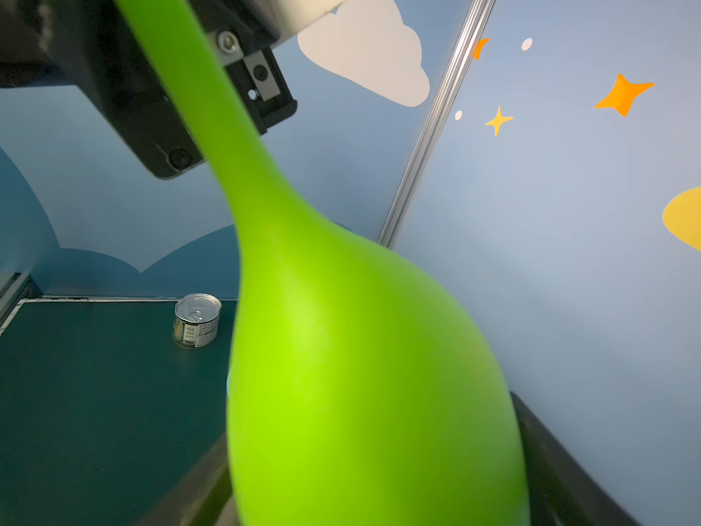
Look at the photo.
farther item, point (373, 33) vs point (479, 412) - point (373, 33)
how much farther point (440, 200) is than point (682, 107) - 14.7 inches
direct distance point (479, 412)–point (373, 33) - 27.0 inches
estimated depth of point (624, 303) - 14.4 inches
